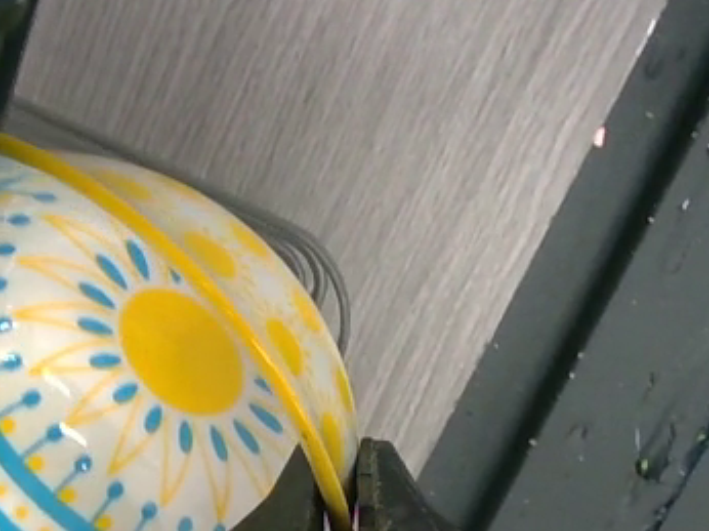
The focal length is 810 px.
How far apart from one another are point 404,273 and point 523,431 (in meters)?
0.076

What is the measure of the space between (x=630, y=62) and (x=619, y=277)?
0.242ft

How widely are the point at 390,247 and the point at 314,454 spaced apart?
0.560ft

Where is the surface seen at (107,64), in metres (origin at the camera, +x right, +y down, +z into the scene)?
(-0.082, -0.066, 0.277)

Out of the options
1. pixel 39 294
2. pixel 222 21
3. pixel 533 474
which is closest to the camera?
pixel 39 294

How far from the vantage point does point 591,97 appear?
0.280 m

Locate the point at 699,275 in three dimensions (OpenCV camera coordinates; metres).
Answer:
(0.124, 0.004, 0.288)

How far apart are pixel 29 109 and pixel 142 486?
15.9 cm

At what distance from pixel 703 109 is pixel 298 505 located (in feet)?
0.774

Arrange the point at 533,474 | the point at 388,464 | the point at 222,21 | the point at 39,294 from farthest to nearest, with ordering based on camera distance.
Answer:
the point at 533,474 > the point at 222,21 > the point at 39,294 > the point at 388,464

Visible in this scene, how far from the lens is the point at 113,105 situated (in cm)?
27.9

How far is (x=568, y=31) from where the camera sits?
27.7 cm

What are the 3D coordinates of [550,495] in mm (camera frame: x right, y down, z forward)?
(75, 88, 299)

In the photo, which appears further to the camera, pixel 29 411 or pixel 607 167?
pixel 607 167

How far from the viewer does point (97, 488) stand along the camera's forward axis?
17.3cm

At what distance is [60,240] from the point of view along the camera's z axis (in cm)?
16.4

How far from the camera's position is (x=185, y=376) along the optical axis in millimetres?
174

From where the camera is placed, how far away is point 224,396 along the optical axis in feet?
0.565

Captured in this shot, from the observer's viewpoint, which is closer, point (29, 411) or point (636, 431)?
point (29, 411)

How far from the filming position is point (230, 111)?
0.280 metres

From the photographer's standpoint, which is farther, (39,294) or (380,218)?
(380,218)

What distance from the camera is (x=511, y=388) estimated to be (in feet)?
0.976

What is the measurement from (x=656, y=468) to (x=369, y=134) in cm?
16.4
